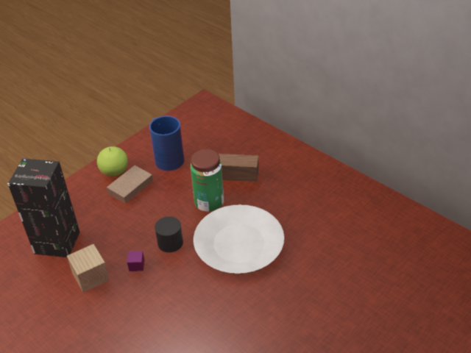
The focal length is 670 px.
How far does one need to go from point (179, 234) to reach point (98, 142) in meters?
1.72

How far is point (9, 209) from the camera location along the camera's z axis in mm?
2668

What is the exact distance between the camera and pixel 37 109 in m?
3.14

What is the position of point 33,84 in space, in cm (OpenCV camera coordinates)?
(-99.8, -45.3, 329.1)

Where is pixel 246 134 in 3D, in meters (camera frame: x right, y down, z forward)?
(0.026, -0.100, 1.597)

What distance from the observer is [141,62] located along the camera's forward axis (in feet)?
11.15

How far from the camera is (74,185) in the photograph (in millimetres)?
1490

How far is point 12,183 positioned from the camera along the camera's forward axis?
3.967ft

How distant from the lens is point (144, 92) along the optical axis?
321.3 centimetres

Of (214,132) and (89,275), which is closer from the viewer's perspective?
(89,275)

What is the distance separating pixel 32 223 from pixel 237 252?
0.40m

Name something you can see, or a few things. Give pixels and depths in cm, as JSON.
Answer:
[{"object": "box", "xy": [129, 184], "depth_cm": 145.6}, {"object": "plate", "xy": [238, 239], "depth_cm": 135.1}]

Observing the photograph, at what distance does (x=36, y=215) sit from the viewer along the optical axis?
1259mm

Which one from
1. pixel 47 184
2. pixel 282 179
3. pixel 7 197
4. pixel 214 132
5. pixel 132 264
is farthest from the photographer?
pixel 7 197

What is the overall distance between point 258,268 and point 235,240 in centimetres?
9.7

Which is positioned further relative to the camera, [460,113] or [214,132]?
[214,132]

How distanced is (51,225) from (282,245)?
0.46 m

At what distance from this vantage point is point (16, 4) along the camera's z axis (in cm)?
388.9
